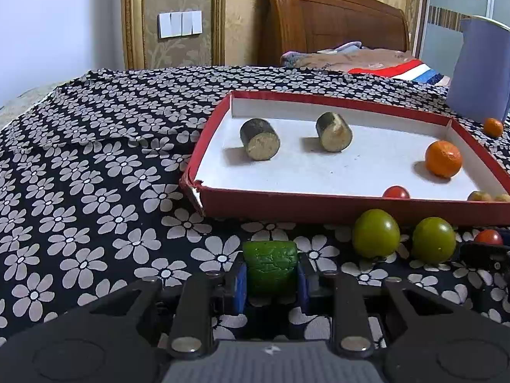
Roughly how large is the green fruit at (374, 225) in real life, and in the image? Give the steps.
Physical size ≈ 3.2 cm
Endpoints: (372, 209), (378, 256)
Apparent size = √((378 − 372)² + (256 − 209)²) = 47 px
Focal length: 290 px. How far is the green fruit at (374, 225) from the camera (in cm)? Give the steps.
Depth = focal length × physical size ÷ apparent size = 290 × 3.2 ÷ 47 = 19.7 cm
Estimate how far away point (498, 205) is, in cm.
20.2
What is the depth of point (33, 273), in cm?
14.4
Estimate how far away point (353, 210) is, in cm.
20.2
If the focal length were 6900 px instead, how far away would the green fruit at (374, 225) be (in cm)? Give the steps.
Depth = focal length × physical size ÷ apparent size = 6900 × 3.2 ÷ 47 = 469.8 cm
